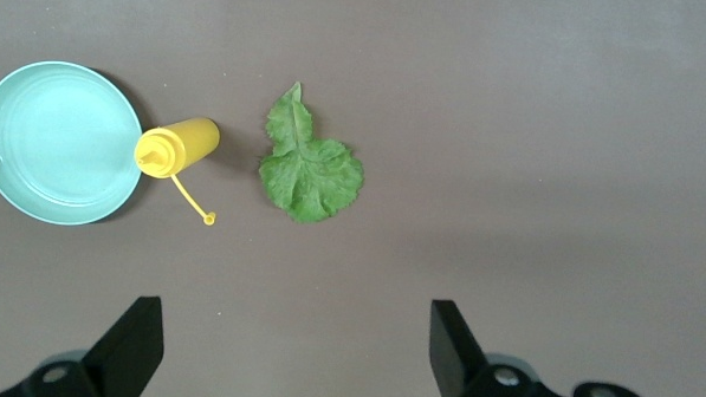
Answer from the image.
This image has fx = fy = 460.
If the jaws kept going straight ahead, would they pass within 4 centimetres of the green lettuce leaf?
yes
Please state the horizontal and vertical adjustment that aligns the gripper's axis with the yellow squeeze bottle. I need it in centimeters. Just the number. Count right and down as positive.
(-13.5, -2.4)
find the forward offset of the green lettuce leaf from the fingertips along the gripper's pointing direction
I need it in centimeters. Just the number.
39.7
Please estimate how far the yellow squeeze bottle lies ahead of the gripper tips along its pointing axis. I need it in centimeters. Just the number.
25.6
